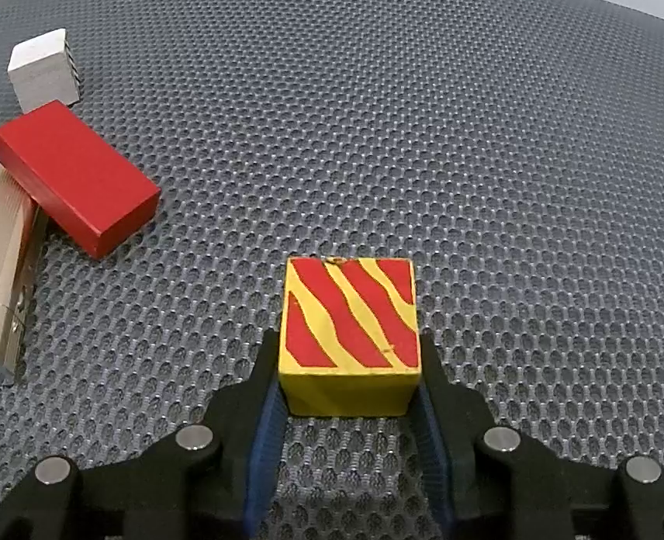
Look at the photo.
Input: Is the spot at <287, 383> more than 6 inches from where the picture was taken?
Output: no
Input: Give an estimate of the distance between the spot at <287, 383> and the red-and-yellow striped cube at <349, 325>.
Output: roughly 0.8 inches
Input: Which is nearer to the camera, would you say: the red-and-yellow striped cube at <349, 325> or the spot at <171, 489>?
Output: the spot at <171, 489>
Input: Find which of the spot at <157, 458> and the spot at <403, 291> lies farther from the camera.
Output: the spot at <403, 291>
